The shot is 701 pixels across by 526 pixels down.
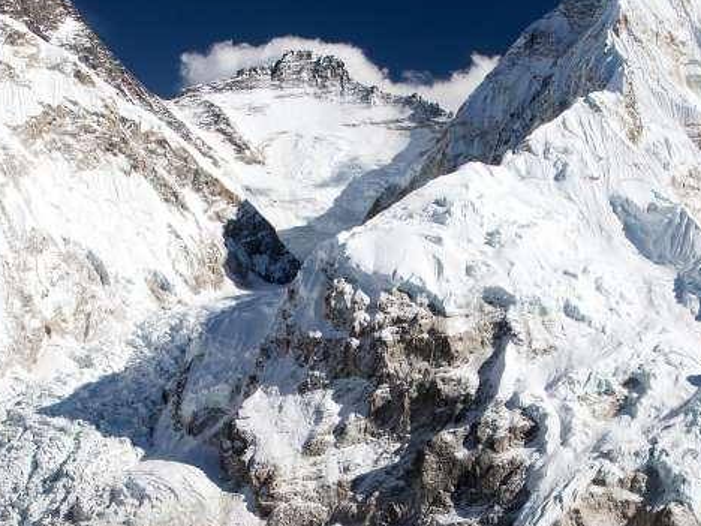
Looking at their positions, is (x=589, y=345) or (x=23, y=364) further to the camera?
(x=23, y=364)

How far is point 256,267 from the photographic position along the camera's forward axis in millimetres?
52129

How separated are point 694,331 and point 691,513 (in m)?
6.19

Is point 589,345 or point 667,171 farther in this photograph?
point 667,171

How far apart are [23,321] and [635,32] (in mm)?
26509

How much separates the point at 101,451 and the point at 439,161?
32.5 meters

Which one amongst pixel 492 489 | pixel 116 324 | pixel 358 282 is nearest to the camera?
pixel 492 489

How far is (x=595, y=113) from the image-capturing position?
3225cm

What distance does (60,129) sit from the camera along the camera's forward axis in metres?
47.8

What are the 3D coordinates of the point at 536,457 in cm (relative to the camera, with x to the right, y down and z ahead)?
(388, 411, 2071)

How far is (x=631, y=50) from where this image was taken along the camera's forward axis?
128 ft

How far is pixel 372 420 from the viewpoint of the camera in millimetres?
23302

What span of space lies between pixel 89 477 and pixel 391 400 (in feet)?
29.3

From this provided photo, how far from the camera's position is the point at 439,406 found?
75.3 feet

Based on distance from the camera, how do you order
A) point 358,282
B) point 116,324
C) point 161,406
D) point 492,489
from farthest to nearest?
point 116,324, point 161,406, point 358,282, point 492,489

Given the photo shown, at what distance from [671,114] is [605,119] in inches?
166

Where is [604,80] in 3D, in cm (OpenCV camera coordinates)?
(940, -676, 3828)

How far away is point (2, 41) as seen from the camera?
50391mm

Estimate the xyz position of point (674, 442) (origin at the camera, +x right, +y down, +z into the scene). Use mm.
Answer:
(6619, 3729, 20564)

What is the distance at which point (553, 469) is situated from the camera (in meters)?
20.2

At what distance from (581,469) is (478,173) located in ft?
35.7

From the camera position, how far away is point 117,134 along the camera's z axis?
5083cm

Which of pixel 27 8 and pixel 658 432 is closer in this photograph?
pixel 658 432
